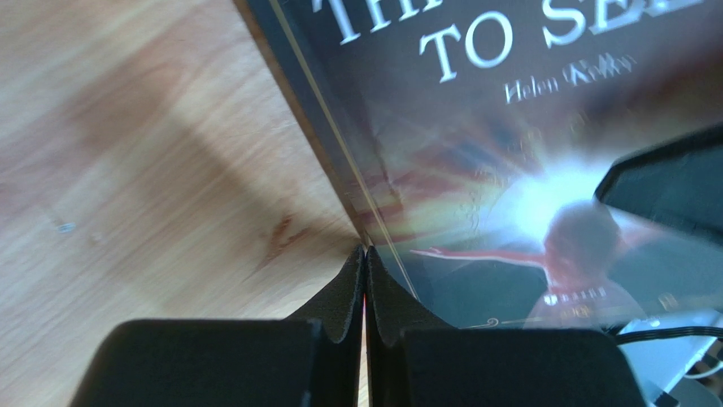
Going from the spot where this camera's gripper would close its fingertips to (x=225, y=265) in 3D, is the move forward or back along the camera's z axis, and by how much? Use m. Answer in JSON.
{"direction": "back", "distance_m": 0.025}

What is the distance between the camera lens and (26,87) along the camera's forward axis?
8.1cm

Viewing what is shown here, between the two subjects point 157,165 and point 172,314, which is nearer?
point 157,165

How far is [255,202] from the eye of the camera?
0.392ft

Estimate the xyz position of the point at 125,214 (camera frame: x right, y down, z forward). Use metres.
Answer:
(-0.067, 0.002, 0.102)

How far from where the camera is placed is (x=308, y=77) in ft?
0.363

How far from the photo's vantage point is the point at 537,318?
0.174 meters

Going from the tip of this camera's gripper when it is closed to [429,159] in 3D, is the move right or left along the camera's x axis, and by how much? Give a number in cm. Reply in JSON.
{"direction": "right", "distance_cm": 2.3}

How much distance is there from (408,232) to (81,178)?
0.349 feet

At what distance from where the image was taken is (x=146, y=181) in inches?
3.97

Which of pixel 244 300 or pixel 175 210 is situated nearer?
pixel 175 210

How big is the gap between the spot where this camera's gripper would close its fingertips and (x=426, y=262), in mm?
27

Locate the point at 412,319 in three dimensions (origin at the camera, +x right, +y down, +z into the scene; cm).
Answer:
(1.0, 2.4, 7.9)

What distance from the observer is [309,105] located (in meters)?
0.115

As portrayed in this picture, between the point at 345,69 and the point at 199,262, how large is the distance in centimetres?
7.7

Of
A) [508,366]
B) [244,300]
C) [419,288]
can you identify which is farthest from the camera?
[419,288]

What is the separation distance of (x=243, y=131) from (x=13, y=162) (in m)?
0.053

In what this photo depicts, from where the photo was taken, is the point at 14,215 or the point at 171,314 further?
the point at 171,314

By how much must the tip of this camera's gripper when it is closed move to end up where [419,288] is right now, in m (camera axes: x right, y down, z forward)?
(0.024, 0.017, 0.012)

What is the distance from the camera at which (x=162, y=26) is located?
8.8cm

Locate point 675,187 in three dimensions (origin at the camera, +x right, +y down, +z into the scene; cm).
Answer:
(7.3, -0.4, 8.6)

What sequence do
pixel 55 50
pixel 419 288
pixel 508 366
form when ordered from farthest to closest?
pixel 419 288
pixel 55 50
pixel 508 366

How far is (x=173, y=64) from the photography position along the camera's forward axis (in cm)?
9.3

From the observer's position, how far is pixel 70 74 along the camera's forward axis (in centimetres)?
8.4

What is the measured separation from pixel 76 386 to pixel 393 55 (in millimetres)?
144

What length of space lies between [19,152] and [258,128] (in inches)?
2.20

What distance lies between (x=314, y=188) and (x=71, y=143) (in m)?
0.068
